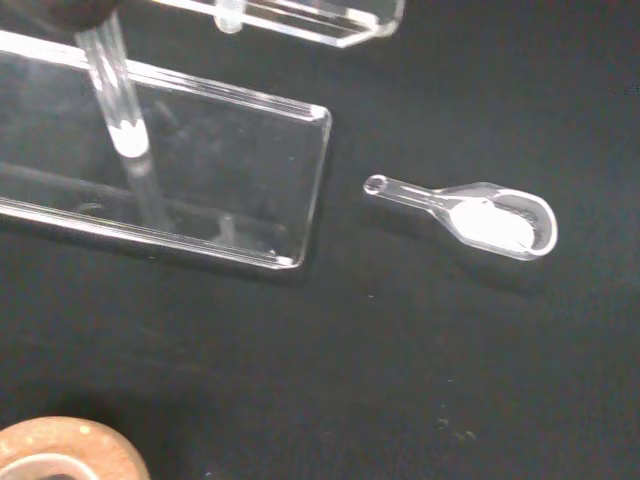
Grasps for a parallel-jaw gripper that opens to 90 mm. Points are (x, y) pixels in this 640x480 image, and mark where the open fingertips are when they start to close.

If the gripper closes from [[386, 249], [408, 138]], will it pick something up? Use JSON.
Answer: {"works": false, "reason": "slips"}

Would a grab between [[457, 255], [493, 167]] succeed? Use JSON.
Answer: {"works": true}

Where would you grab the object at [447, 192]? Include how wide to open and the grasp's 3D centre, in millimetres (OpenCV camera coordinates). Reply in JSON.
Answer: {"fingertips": [[480, 254], [496, 175]], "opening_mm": 49, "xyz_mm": [92, -15, 340]}

